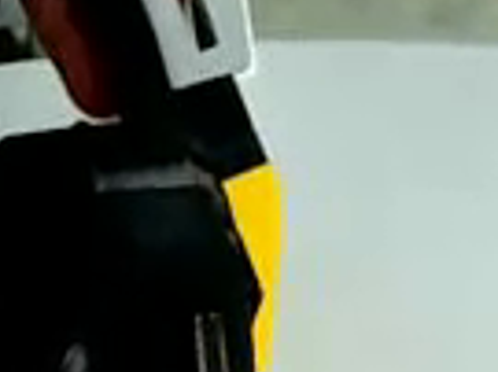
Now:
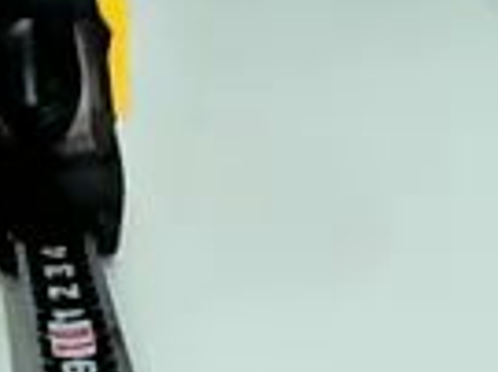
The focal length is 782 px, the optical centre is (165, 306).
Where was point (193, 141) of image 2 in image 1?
out of view
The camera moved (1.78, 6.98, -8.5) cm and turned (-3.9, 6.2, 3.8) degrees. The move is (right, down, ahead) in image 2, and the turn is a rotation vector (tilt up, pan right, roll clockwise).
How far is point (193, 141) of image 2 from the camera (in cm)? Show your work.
Match in image 1: out of view, so can't triangulate
Estimated depth ≈ 29.6 cm
